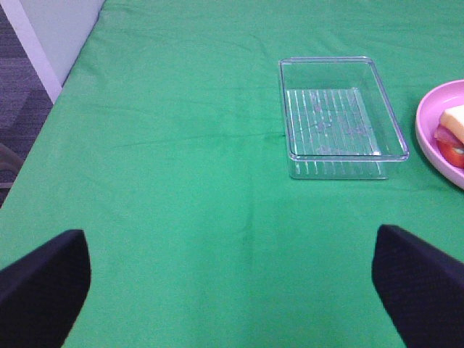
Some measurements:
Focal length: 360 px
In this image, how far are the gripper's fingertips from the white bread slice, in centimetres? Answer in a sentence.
It's 42.8 cm.
